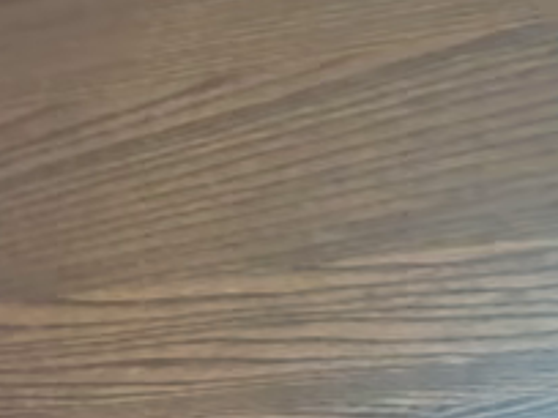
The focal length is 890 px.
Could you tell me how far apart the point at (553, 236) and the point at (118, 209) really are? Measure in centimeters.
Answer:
22.8
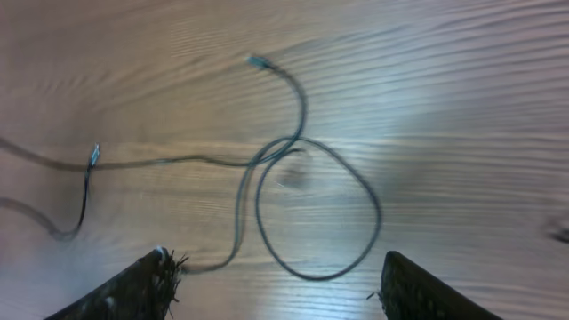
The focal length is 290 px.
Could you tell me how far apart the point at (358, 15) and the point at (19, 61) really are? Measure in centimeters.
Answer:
64.4
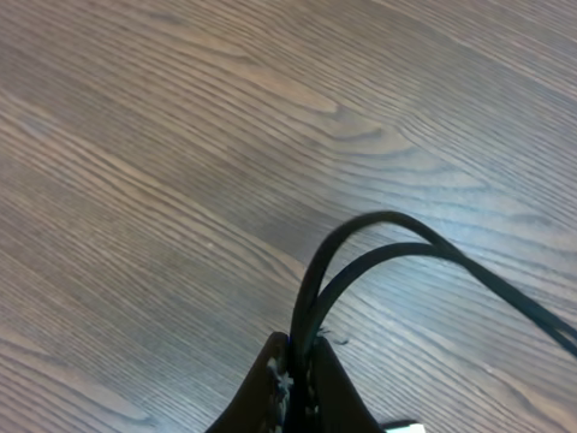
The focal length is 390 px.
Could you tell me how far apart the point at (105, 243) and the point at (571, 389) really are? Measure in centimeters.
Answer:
37.6
